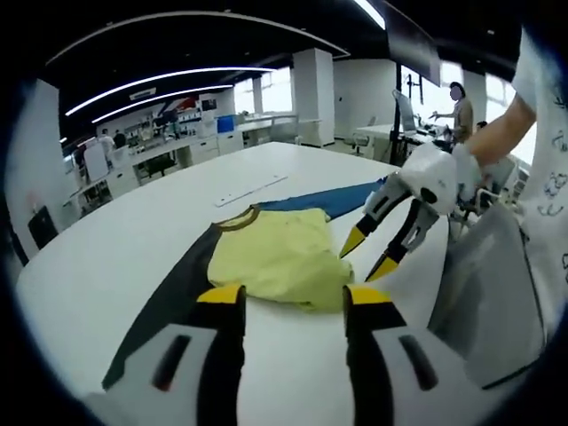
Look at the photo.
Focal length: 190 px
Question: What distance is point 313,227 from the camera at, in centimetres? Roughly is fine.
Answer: About 39 centimetres.

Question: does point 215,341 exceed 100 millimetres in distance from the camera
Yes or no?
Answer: No.

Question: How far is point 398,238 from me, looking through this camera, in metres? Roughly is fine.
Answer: About 0.22 metres.

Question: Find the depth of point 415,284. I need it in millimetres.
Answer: About 261 millimetres.

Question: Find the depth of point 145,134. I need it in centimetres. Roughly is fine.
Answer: About 393 centimetres.

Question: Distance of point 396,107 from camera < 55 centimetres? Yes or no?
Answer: No.

